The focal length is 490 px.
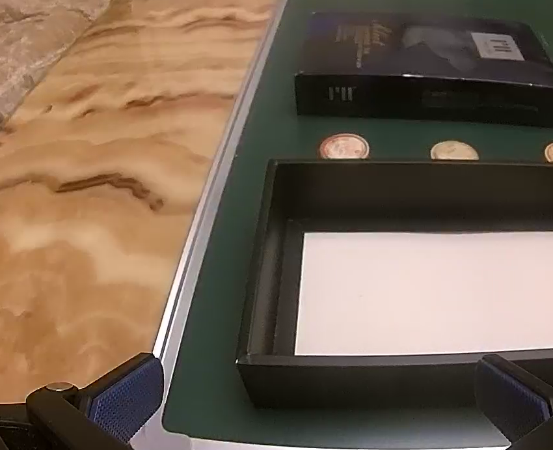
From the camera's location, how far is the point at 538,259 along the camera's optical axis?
32.0cm

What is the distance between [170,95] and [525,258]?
0.430m

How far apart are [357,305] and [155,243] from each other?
0.176m

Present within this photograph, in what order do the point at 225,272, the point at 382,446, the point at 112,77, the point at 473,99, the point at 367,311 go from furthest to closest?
1. the point at 112,77
2. the point at 473,99
3. the point at 225,272
4. the point at 367,311
5. the point at 382,446

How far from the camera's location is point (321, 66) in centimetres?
45.0

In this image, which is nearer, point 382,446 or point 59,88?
point 382,446

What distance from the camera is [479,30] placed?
0.487 meters

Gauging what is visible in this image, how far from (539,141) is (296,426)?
1.136 feet

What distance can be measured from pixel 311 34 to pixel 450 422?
0.414 m

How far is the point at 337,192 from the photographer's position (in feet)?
1.150

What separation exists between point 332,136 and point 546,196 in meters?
0.202

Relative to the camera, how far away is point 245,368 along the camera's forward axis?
0.781 ft

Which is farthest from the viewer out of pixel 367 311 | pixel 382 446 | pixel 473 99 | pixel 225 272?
pixel 473 99

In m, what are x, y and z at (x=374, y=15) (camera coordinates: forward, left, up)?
(0.525, -0.110, 0.245)

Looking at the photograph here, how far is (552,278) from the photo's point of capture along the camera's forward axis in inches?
12.08

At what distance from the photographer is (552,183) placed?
0.318 metres

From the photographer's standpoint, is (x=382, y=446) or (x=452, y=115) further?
(x=452, y=115)

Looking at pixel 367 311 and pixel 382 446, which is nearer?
pixel 382 446

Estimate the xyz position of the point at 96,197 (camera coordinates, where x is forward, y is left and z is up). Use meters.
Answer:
(0.445, 0.173, 0.027)

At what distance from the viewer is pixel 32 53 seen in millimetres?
1028

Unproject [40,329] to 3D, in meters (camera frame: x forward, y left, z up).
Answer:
(0.345, 0.186, -0.080)

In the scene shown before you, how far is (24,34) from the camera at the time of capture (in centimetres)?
109.1

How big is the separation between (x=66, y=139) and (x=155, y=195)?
18.3 centimetres
